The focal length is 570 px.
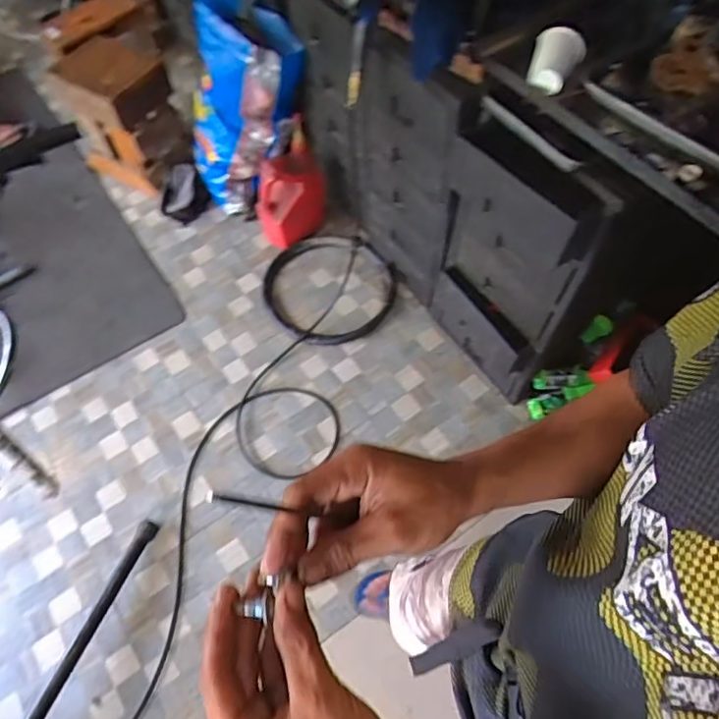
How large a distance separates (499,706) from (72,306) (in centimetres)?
167.8

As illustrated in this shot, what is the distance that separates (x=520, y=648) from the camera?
0.397 meters

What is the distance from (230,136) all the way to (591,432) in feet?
5.520

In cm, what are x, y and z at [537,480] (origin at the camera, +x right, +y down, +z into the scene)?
(12.9, 8.8, 41.6)

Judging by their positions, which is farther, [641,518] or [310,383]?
[310,383]

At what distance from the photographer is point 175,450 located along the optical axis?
1.592 m

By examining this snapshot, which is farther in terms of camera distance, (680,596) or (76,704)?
(76,704)

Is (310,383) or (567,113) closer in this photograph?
(567,113)

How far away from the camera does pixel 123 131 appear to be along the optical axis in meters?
1.888

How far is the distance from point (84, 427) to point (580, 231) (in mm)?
1365

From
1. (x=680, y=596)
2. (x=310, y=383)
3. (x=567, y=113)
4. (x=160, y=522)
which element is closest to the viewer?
(x=680, y=596)

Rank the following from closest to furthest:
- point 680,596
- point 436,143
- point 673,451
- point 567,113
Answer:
point 680,596
point 673,451
point 567,113
point 436,143

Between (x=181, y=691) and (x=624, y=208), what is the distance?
4.414 ft

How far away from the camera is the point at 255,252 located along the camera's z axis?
189.2 cm

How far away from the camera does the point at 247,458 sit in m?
1.530

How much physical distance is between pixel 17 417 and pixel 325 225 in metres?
1.081

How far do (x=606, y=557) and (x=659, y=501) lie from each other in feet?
0.209

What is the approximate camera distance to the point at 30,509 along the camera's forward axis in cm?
150.9

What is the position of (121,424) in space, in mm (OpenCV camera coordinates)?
(-670, 184, 1616)

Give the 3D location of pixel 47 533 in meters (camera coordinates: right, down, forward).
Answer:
(-0.799, 0.446, 1.471)

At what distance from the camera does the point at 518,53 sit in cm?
98.4

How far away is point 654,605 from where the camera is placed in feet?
0.859

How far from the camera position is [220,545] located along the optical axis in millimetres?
1451
